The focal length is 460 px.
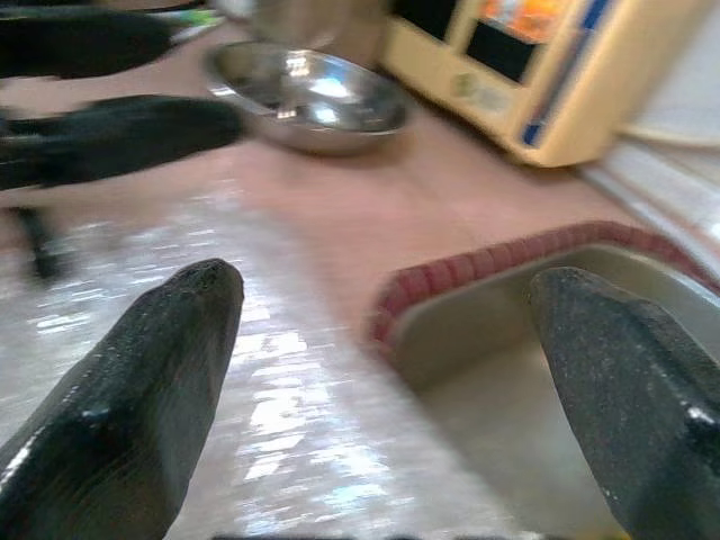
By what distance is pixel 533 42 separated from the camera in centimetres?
33.6

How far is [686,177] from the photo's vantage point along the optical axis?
16.29 inches

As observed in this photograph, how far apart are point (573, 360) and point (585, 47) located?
1.011 ft

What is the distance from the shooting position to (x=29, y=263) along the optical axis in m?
0.167

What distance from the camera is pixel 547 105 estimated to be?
34.0 cm

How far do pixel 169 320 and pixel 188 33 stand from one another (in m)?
0.460

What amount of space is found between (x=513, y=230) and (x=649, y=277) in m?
0.144

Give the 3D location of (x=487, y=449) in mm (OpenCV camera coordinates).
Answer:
(104, 154, 358)

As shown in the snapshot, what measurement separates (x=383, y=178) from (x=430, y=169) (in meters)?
0.051

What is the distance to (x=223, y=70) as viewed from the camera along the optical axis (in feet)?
1.145

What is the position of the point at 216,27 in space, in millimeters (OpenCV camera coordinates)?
(-156, -255, 486)

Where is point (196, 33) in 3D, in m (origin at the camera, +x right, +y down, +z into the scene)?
(-0.164, -0.228, 0.445)

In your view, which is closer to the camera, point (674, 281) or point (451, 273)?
point (451, 273)

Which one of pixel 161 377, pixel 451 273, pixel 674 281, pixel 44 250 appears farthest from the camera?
pixel 674 281

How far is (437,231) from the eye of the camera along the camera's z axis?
0.288 m

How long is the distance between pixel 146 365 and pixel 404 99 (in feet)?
1.102

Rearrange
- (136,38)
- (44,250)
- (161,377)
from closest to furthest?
(161,377)
(44,250)
(136,38)

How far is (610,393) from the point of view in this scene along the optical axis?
2.78 inches

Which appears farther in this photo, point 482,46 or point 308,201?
point 482,46

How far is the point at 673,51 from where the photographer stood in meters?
0.400

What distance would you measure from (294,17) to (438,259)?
27.7 centimetres

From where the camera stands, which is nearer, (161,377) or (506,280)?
(161,377)

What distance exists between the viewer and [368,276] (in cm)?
23.5
